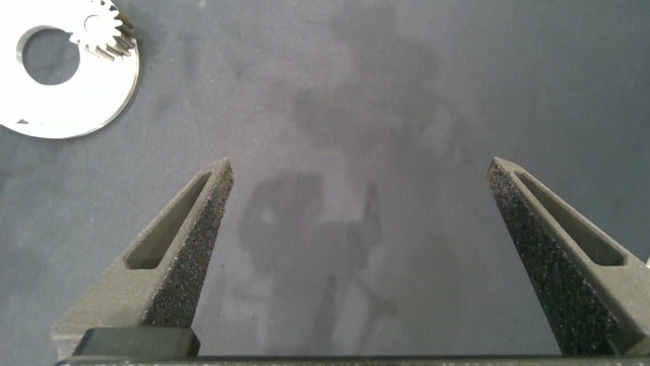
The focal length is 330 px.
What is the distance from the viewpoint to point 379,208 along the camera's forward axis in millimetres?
321

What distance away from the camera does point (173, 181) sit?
11.84 inches

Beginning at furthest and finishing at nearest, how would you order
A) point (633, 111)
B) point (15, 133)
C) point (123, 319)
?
point (633, 111), point (15, 133), point (123, 319)

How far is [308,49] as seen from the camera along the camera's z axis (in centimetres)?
30.8

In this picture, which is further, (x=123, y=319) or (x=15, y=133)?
(x=15, y=133)

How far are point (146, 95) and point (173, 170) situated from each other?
0.234ft

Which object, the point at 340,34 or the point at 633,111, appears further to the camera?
the point at 633,111

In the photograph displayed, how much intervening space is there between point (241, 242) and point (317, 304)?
0.310ft

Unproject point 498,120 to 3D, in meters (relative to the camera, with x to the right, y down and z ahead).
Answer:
(0.169, -0.063, 0.329)

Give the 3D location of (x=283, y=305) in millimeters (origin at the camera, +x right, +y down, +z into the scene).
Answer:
(-44, 117, 315)

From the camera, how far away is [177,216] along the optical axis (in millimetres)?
96

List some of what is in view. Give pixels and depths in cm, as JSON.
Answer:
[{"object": "disc", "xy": [66, 102], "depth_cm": 28.3}]

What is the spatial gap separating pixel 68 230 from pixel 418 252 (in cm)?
32.5

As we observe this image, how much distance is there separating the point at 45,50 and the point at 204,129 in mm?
149

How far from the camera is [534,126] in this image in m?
0.333

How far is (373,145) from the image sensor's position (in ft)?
1.043

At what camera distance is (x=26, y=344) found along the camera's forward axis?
0.293 metres

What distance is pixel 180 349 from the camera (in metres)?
0.062
